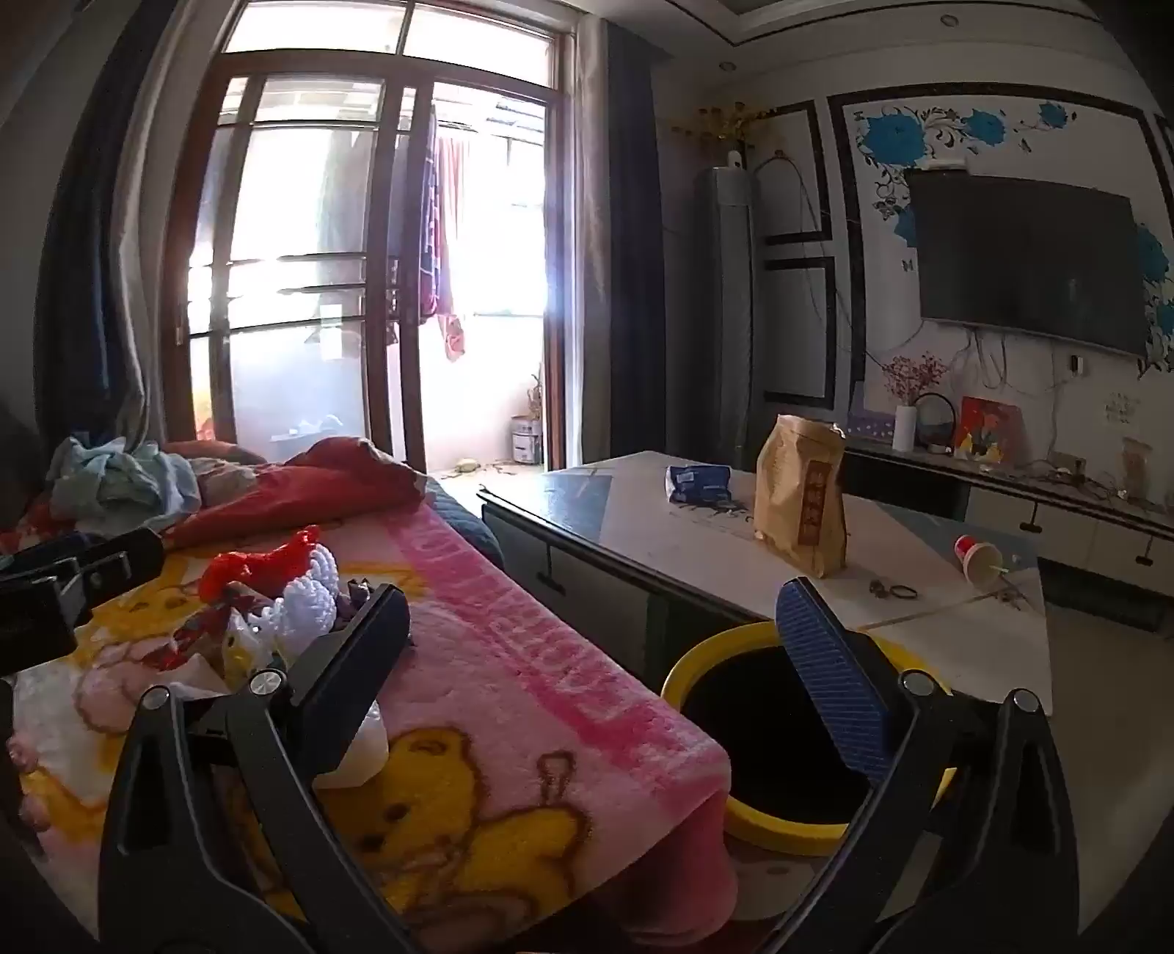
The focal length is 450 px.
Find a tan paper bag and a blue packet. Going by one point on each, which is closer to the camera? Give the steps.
Tan paper bag: pixel (803, 500), depth ≈ 67.4 cm
Blue packet: pixel (695, 483), depth ≈ 107.1 cm
Compare the depths: 67.4 < 107.1
Closer to the camera: tan paper bag
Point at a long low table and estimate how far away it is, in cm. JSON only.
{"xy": [735, 558], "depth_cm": 76.8}
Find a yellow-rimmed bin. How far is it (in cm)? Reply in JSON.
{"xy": [742, 816], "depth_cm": 20.4}
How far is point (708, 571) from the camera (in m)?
0.725
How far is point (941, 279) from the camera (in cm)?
144.1
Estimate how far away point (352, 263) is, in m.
1.474
